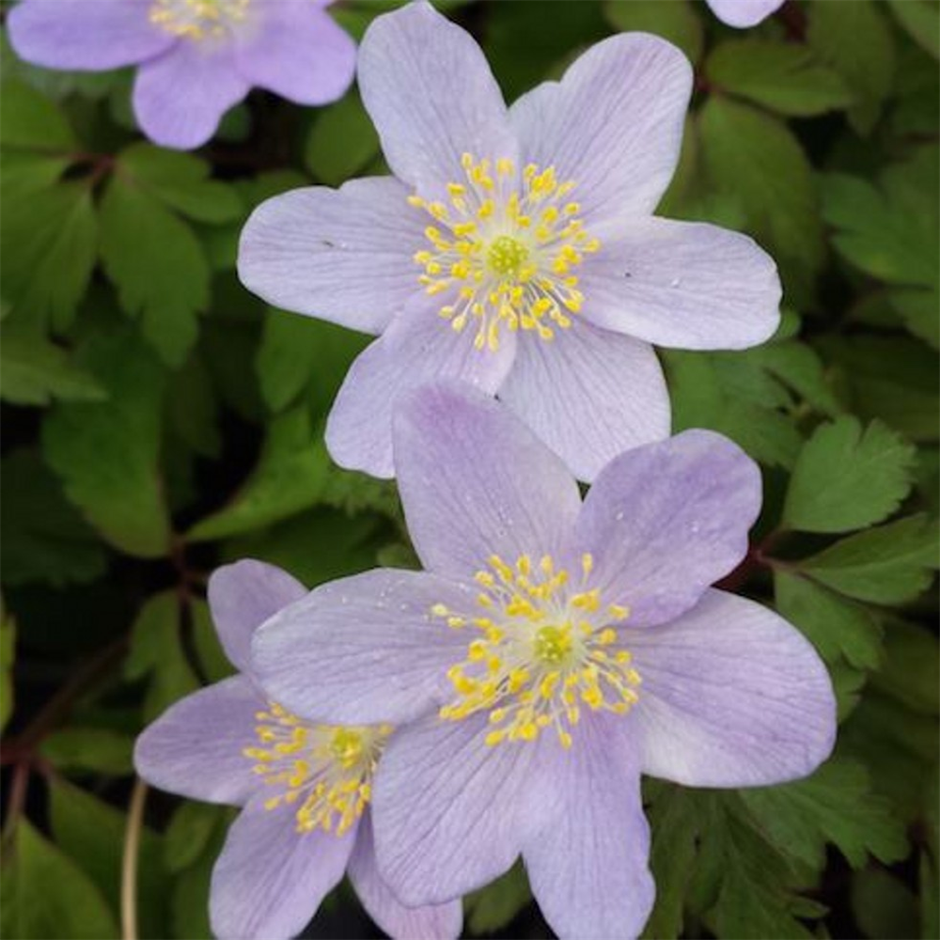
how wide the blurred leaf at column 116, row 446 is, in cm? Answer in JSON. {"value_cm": 1.0}
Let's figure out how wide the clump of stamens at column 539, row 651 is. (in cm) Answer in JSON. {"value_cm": 1.4}
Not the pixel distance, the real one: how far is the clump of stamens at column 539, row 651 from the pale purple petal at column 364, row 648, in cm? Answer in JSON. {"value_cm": 1.3}
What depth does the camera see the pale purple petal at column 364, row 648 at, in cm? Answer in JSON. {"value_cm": 14.4}
